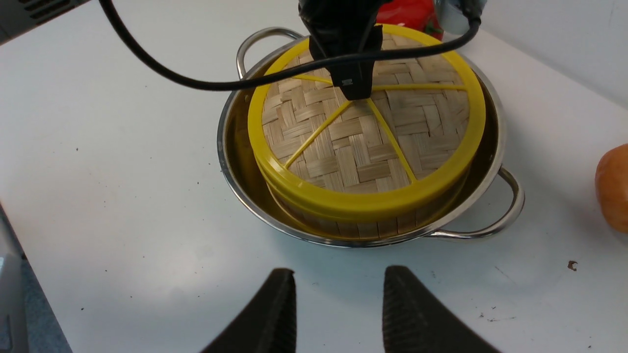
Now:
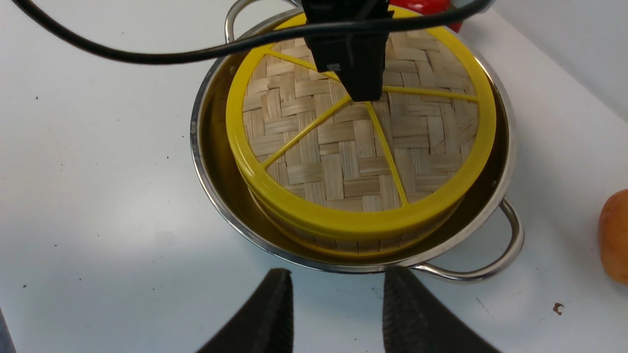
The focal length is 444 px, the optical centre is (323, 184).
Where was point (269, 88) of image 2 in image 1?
[282, 101]
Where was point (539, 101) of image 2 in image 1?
[524, 90]
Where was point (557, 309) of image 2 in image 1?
[572, 266]
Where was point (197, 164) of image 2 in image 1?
[226, 175]
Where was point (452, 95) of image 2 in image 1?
[442, 86]
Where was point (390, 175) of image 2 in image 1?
[397, 158]
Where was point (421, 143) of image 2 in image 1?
[420, 128]
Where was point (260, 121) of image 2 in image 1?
[278, 130]
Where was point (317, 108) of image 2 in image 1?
[326, 111]
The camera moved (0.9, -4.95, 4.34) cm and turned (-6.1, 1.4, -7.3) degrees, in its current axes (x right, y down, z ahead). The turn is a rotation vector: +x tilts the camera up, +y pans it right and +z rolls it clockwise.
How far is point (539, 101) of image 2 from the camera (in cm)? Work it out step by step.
Match in image 1: (524, 90)
Lens distortion: small
With the camera's turn undone = (524, 90) rotated by (6.1, -1.4, 7.3) degrees = (529, 67)
Disparity in y = 67 - 101 = -34 px
Pixels from centre = 67 - 184 = -117 px
Depth = (focal length * move down - pixels from centre * move ahead) / disparity = (444 * (-4.95) - (-117) * 4.34) / (-34) = (-2197.8 - (-507.78)) / (-34) = -1690.02 / (-34) = 49.7 cm
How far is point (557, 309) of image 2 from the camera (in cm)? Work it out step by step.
Match in image 1: (572, 266)
Lens distortion: small
With the camera's turn undone = (572, 266) rotated by (6.1, -1.4, 7.3) degrees = (545, 246)
Disparity in y = 246 - 309 = -63 px
Pixels from centre = 246 - 184 = 62 px
Depth = (focal length * move down - pixels from centre * move ahead) / disparity = (444 * (-4.95) - 62 * 4.34) / (-63) = (-2197.8 - 269.08) / (-63) = -2466.88 / (-63) = 39.2 cm
